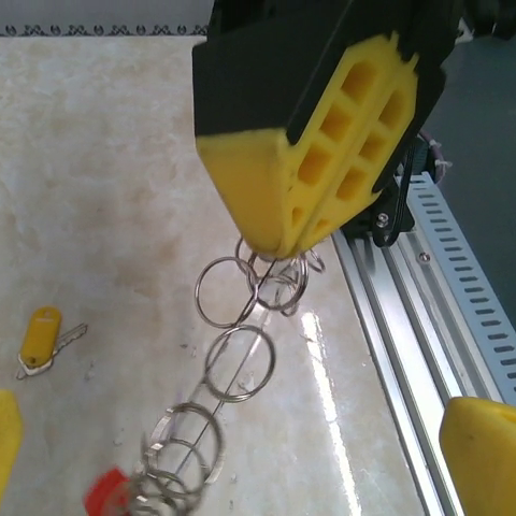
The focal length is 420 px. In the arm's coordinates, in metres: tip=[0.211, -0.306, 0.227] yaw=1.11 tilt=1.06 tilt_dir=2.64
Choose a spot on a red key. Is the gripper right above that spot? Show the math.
Red key: pixel (105, 496)
Where the gripper would land: (205, 502)
Offset right in the picture ≈ -0.064 m
Offset up in the picture ≈ 0.002 m
Picture right, in the arm's axes = (cos(yaw), sin(yaw)) = (cos(1.11), sin(1.11)) = (0.445, 0.896)
Picture up, in the arm's axes = (-sin(yaw), cos(yaw)) = (-0.896, 0.445)
Move = offset right × picture right + offset up × picture up = -0.064 × (0.445, 0.896) + 0.002 × (-0.896, 0.445) = (-0.030, -0.056) m
Target = tip + move = (0.211, -0.306) + (-0.030, -0.056) = (0.181, -0.362) m
Length of the move = √((-0.030)² + (-0.056)²) = 0.064 m
Lined up (within 0.02 m)? 0.064 ≥ 0.02, so no
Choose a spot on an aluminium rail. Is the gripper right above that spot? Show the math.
Aluminium rail: pixel (440, 301)
Where the gripper would land: (205, 502)
Offset right in the picture ≈ 0.197 m
Offset up in the picture ≈ 0.155 m
Picture right, in the arm's axes = (cos(yaw), sin(yaw)) = (cos(1.11), sin(1.11)) = (0.445, 0.896)
Picture up, in the arm's axes = (-sin(yaw), cos(yaw)) = (-0.896, 0.445)
Move = offset right × picture right + offset up × picture up = 0.197 × (0.445, 0.896) + 0.155 × (-0.896, 0.445) = (-0.051, 0.245) m
Target = tip + move = (0.211, -0.306) + (-0.051, 0.245) = (0.160, -0.061) m
Length of the move = √((-0.051)² + 0.245²) = 0.250 m
Lined up (within 0.02 m)? 0.250 ≥ 0.02, so no
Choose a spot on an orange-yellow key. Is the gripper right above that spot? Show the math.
Orange-yellow key: pixel (41, 339)
Where the gripper would land: (205, 502)
Offset right in the picture ≈ -0.127 m
Offset up in the picture ≈ 0.103 m
Picture right, in the arm's axes = (cos(yaw), sin(yaw)) = (cos(1.11), sin(1.11)) = (0.445, 0.896)
Picture up, in the arm's axes = (-sin(yaw), cos(yaw)) = (-0.896, 0.445)
Move = offset right × picture right + offset up × picture up = -0.127 × (0.445, 0.896) + 0.103 × (-0.896, 0.445) = (-0.149, -0.068) m
Target = tip + move = (0.211, -0.306) + (-0.149, -0.068) = (0.062, -0.374) m
Length of the move = √((-0.149)² + (-0.068)²) = 0.164 m
Lined up (within 0.02 m)? 0.164 ≥ 0.02, so no
